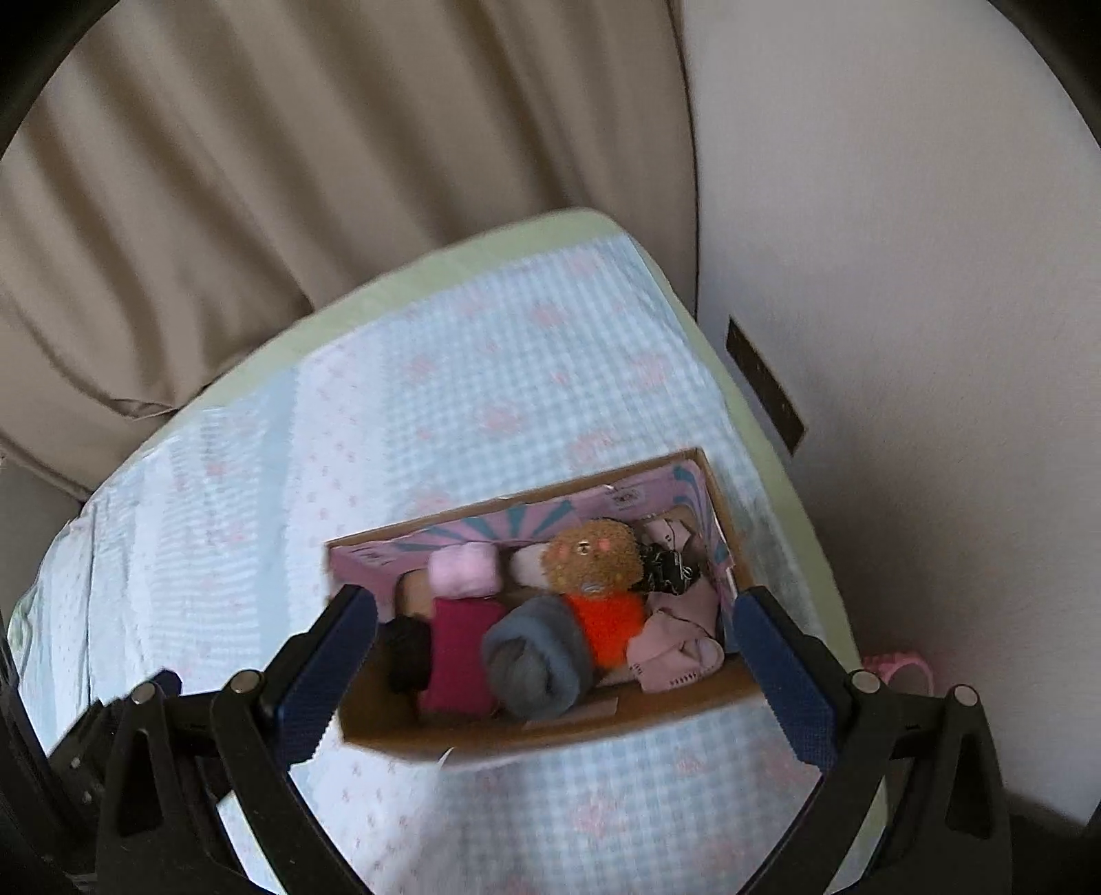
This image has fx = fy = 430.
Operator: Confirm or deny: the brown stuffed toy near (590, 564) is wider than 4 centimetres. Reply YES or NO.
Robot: YES
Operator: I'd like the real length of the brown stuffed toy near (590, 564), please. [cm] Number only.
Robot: 9
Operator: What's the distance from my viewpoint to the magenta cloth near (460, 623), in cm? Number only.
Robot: 32
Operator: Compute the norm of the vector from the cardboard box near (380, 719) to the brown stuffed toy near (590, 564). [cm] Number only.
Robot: 22
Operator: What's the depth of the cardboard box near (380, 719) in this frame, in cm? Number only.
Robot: 29
